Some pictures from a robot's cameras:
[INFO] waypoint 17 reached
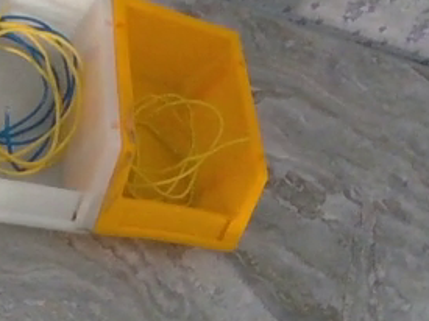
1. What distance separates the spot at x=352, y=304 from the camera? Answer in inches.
22.4
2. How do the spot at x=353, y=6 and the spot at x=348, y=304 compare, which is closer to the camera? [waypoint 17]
spot at x=348, y=304
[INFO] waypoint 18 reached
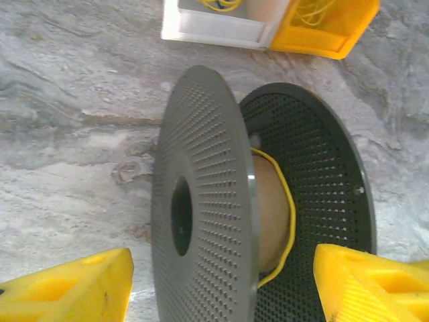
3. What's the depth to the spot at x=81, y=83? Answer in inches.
9.8
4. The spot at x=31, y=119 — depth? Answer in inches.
9.1
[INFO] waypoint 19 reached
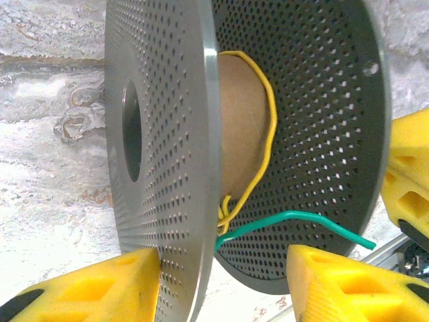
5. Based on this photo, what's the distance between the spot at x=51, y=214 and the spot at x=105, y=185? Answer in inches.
1.9
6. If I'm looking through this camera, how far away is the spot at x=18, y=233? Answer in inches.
8.0
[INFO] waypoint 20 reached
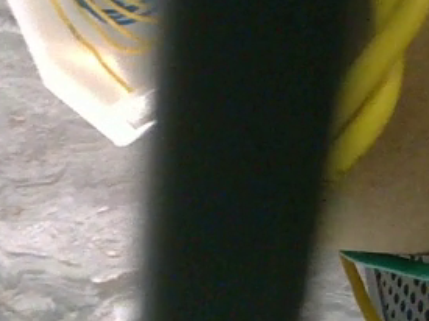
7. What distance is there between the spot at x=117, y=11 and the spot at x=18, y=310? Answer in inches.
8.8
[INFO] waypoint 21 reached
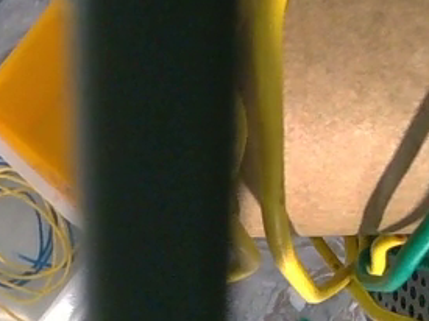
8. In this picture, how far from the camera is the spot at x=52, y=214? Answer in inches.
19.4
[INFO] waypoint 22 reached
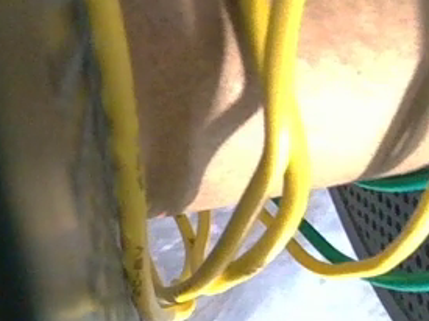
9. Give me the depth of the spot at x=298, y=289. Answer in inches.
15.2
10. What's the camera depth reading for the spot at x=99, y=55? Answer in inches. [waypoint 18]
10.0
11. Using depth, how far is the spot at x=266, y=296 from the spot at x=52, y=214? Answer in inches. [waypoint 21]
7.2
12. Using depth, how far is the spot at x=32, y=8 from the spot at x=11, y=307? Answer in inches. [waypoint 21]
11.8
